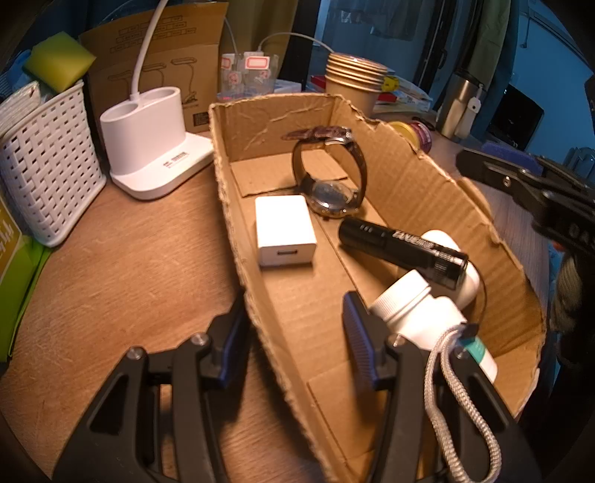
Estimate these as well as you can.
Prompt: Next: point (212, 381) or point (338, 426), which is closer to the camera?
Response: Pretty sure it's point (212, 381).

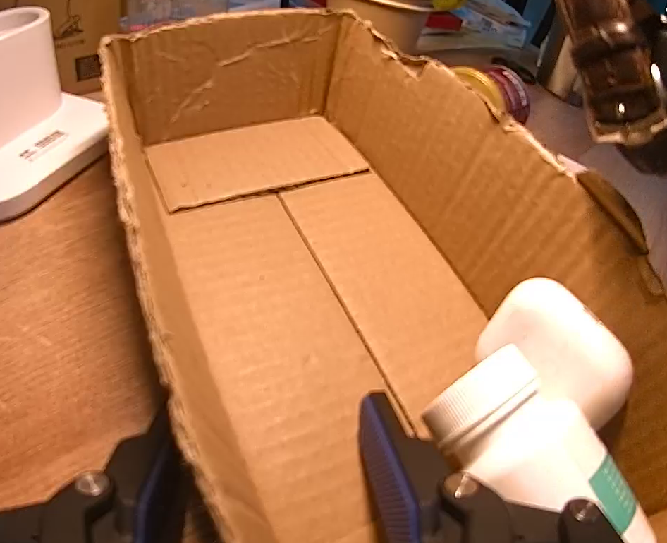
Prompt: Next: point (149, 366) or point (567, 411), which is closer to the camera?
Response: Pretty sure it's point (567, 411).

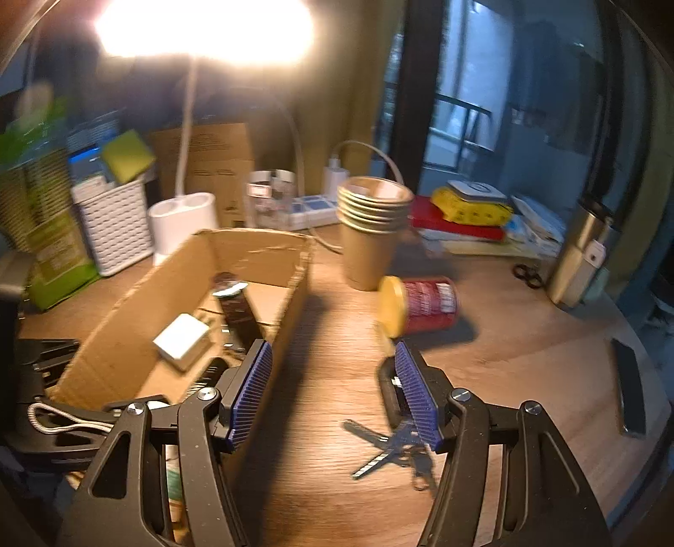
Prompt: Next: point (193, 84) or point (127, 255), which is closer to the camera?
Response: Pretty sure it's point (193, 84).

